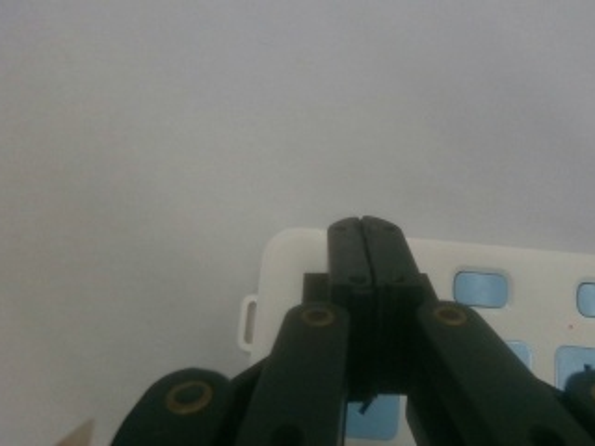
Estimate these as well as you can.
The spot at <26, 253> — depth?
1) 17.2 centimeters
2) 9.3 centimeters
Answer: 1) 17.2 centimeters
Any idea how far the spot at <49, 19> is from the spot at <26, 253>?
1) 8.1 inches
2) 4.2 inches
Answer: 2) 4.2 inches
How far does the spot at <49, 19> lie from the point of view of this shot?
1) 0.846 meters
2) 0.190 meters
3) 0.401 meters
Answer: 2) 0.190 meters
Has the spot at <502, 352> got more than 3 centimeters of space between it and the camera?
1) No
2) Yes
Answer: 2) Yes
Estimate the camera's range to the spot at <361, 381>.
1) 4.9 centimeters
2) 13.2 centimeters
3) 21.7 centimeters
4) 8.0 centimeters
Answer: 4) 8.0 centimeters
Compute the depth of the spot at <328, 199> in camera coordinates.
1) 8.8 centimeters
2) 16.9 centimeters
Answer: 2) 16.9 centimeters
